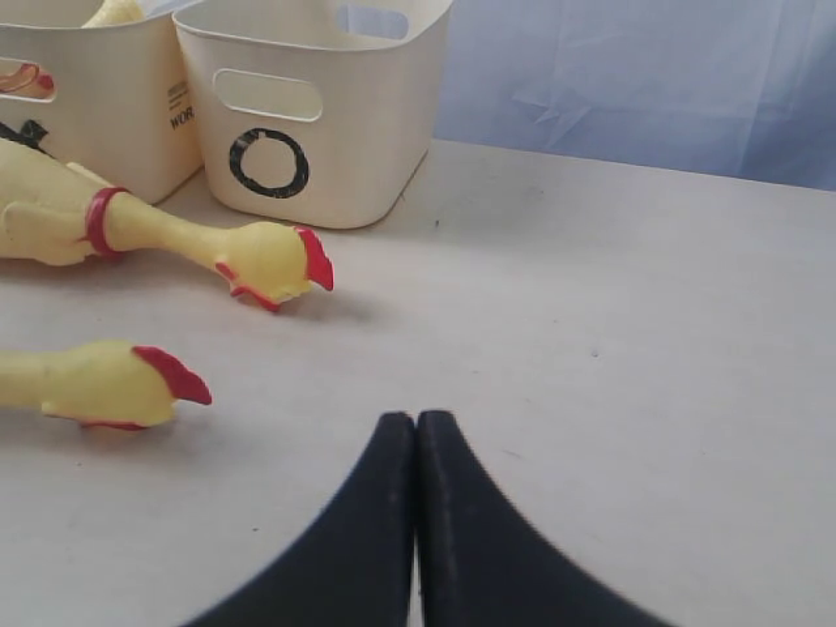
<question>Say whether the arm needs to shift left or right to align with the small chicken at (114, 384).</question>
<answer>I'm going with left.</answer>
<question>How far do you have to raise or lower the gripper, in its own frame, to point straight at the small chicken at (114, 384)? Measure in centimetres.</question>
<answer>The gripper should go 7.5cm down.</answer>
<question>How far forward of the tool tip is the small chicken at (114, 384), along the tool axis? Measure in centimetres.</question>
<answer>I'd say 16.4cm.</answer>
